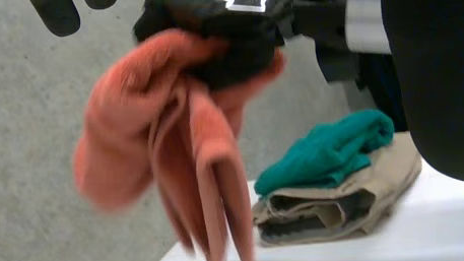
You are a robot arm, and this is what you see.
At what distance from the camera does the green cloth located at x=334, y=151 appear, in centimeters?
roughly 55.3 centimeters
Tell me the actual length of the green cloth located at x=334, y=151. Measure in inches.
roughly 8.2 inches
